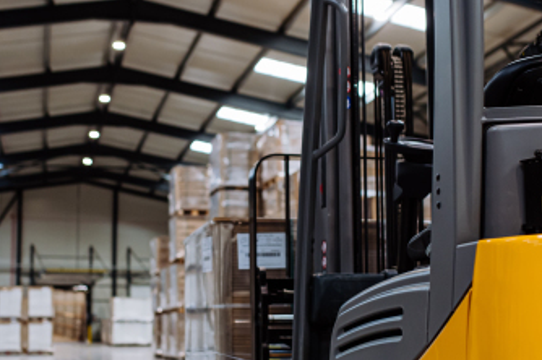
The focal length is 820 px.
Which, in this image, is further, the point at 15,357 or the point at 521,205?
the point at 15,357

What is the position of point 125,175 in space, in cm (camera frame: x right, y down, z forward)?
(-455, -12, 2585)

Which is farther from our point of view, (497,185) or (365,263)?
(365,263)

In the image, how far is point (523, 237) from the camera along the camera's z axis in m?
1.32

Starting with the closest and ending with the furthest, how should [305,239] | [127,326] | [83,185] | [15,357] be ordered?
[305,239] → [15,357] → [127,326] → [83,185]

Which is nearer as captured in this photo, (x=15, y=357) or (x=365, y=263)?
(x=365, y=263)

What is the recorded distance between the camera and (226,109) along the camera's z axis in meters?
16.9

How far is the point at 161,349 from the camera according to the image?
14482mm

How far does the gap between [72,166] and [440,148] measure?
79.8 feet

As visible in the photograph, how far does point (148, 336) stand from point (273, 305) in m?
18.5

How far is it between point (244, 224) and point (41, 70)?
1258 centimetres

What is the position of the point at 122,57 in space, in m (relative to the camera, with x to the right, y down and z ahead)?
(-2.69, -2.22, 15.04)

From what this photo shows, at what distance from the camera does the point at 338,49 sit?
9.06ft

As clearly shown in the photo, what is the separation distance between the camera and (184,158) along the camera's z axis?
2190cm

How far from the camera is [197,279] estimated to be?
3.72m

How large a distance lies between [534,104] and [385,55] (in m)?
0.76

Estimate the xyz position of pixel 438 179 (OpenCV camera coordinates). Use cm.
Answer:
(31, 0, 151)

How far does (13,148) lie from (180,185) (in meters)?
10.1

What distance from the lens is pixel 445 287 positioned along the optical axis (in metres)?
1.44

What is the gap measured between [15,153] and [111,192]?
18.7ft

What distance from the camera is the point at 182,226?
12.8 metres

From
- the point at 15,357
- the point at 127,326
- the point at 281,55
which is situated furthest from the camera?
the point at 127,326

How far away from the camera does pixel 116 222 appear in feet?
88.9
